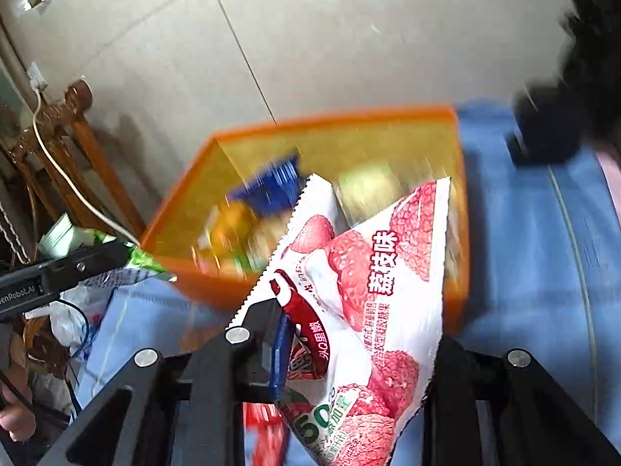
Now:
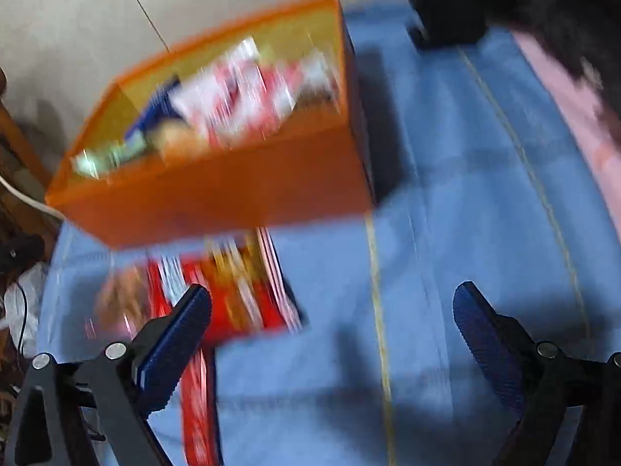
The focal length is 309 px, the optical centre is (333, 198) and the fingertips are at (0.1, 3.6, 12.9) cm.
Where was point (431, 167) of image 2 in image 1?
[509, 300]
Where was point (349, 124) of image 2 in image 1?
[466, 298]
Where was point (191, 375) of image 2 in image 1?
[268, 439]
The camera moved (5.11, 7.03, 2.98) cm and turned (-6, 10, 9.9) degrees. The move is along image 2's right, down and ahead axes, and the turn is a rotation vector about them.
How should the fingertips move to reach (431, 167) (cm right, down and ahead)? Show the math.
Same point in image 1: (509, 300)
Lens distortion: too large to triangulate
Depth by eye ≈ 26.2 cm
Right of the camera ≈ 8.6 cm
Down from the camera ≈ -2.8 cm
From the fingertips = (right, down, depth) - fingertips = (8.6, -2.8, 26.2) - (0.1, 3.6, 12.9) = (8.5, -6.4, 13.3) cm
Between the fingers? no
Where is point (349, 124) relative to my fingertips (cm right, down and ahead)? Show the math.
Same point in image 1: (466, 298)
Lens distortion: significant, but it mostly cancels in the depth
Without the rotation = (466, 298) rotated by (6, -10, -9.9) degrees = (415, 241)
Parallax in y = 241 - 124 = 117 px
Pixels from centre = 241 - 198 = 43 px
Depth = (focal length × move down - pixels from centre × move ahead) / parallax = (309 × 7.03 - 43 × 2.98) / 117 = (2172.27 - 128.14) / 117 = 2044.13 / 117 = 17.5 cm
Right of the camera = (x - centre x) × depth / focal length = (349 - 333) × 17.5 / 309 = 0.9 cm
Down from the camera = (y - centre y) × depth / focal length = (124 - 198) × 17.5 / 309 = -4.2 cm
From the fingertips = (right, down, depth) - fingertips = (0.9, -4.2, 17.5) - (0.1, 3.6, 12.9) = (0.8, -7.8, 4.6) cm
Between the fingers? no
